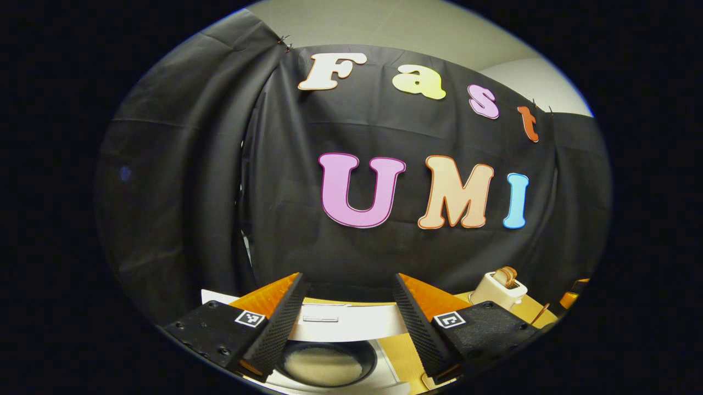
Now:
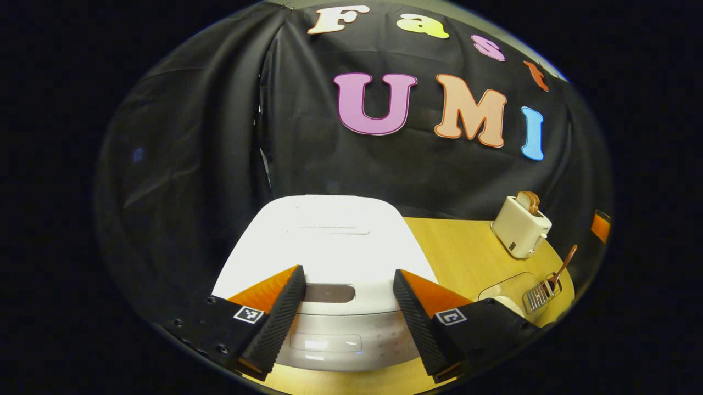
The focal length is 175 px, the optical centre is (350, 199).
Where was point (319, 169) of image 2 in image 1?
[300, 257]
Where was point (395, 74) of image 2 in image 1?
[383, 159]
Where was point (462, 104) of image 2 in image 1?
[448, 190]
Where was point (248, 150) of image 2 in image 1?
[230, 234]
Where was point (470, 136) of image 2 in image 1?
[452, 223]
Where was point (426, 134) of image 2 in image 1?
[409, 225]
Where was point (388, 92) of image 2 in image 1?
[373, 181]
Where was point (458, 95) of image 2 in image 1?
[446, 180]
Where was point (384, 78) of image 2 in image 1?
[371, 163]
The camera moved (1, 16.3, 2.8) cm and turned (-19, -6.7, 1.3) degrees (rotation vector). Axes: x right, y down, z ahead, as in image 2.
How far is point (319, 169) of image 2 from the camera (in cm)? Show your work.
In image 1: (300, 257)
Lens distortion: too large to triangulate
Depth ≈ 64.5 cm
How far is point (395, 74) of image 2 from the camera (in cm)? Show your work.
In image 1: (383, 159)
Lens distortion: too large to triangulate
Depth ≈ 44.3 cm
